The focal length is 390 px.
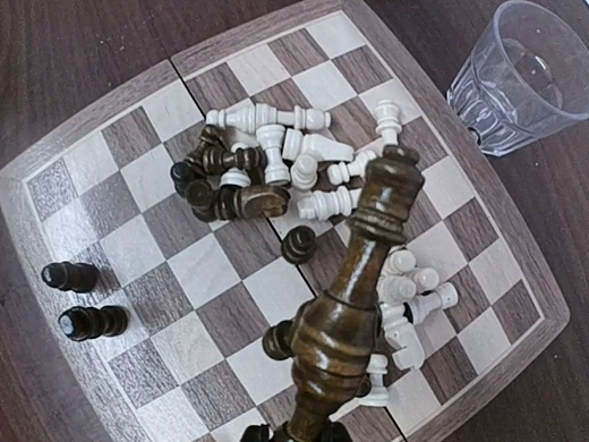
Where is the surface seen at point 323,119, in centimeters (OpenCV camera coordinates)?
(1.6, -5.7, 21.0)

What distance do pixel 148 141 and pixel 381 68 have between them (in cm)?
15.3

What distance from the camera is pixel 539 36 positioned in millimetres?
202

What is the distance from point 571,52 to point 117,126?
29.5cm

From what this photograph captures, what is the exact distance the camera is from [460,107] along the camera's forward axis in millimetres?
242

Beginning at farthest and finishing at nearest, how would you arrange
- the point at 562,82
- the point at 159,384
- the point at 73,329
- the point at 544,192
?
the point at 544,192 → the point at 562,82 → the point at 159,384 → the point at 73,329

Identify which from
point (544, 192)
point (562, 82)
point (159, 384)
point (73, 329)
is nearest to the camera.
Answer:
point (73, 329)

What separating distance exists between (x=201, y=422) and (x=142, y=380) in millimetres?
39

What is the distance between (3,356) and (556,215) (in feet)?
1.375

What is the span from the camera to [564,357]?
232 mm

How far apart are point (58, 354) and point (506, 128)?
31.8 cm

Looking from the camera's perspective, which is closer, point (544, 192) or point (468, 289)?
point (468, 289)

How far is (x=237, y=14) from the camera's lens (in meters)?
0.264

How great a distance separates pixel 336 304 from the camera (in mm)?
75

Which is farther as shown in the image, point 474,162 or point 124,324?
point 474,162

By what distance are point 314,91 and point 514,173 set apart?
0.163 meters

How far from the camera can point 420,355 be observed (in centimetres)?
18.0

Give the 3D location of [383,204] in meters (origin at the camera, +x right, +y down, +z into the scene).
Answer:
(0.017, -0.003, 0.073)

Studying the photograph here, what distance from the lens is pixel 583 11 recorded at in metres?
0.316

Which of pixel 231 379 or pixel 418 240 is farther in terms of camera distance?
pixel 418 240

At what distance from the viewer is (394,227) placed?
7.3cm

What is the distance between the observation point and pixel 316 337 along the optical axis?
0.074 m

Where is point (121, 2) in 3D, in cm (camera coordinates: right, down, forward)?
(-14.0, -18.1, 26.0)
